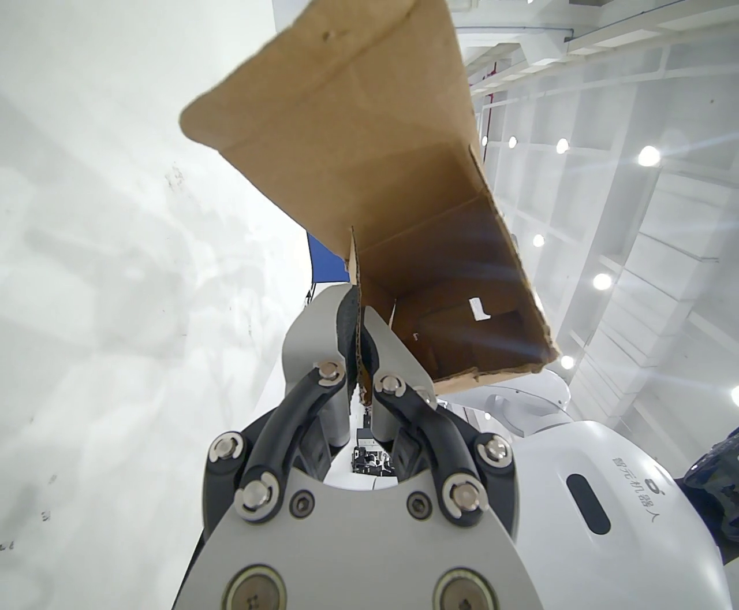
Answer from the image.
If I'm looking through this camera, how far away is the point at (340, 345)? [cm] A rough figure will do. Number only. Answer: 10
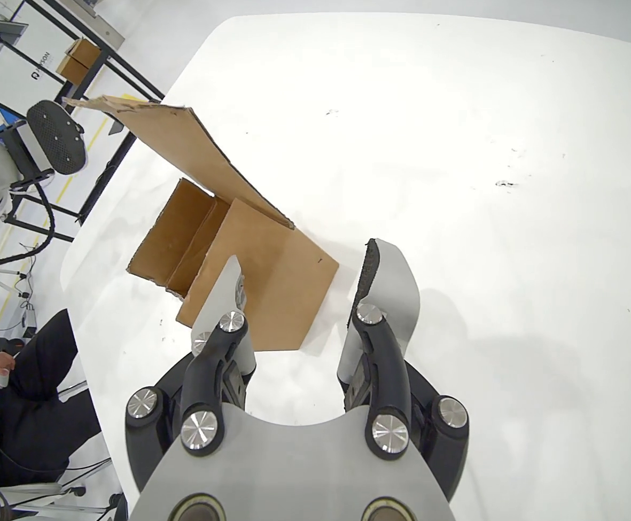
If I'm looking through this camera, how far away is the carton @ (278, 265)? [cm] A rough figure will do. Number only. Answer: 16
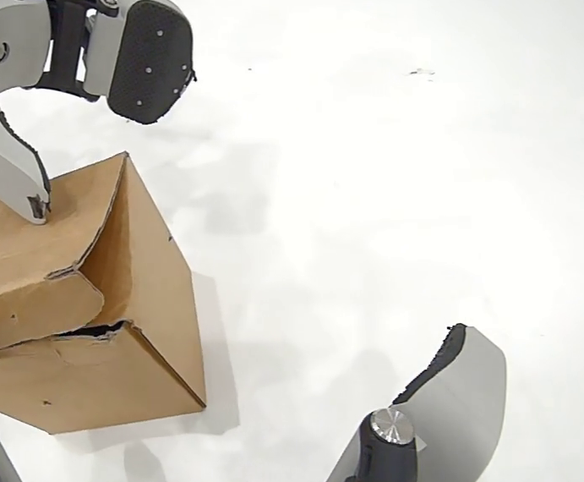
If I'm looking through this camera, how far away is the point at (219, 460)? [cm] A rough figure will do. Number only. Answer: 16
